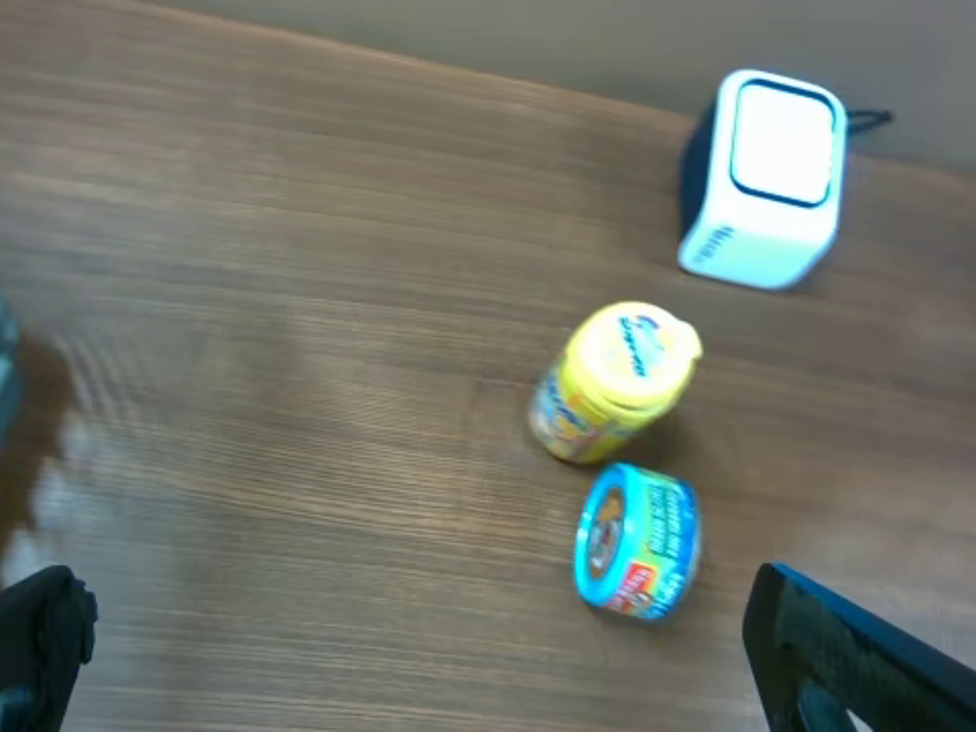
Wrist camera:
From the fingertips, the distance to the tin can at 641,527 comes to 9.4 inches.
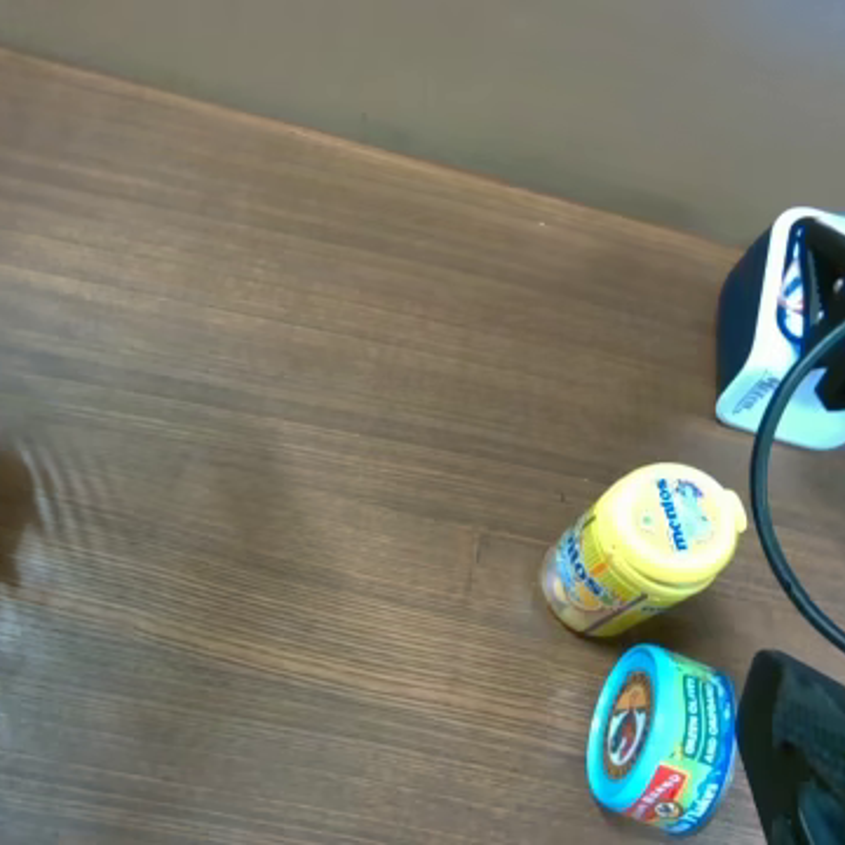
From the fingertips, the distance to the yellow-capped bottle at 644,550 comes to 10.2 inches.
